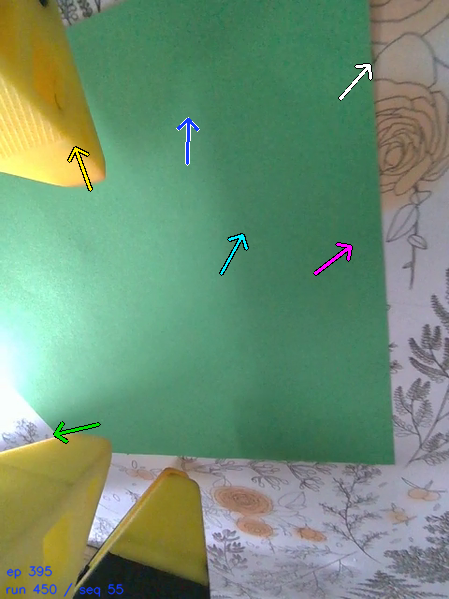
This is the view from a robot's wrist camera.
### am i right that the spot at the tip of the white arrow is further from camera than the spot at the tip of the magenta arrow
No.

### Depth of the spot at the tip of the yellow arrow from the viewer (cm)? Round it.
8

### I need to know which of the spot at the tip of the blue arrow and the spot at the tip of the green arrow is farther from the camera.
spot at the tip of the green arrow

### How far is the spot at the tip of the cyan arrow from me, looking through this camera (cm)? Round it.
11

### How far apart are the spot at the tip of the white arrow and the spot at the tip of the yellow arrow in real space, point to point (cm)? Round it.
7

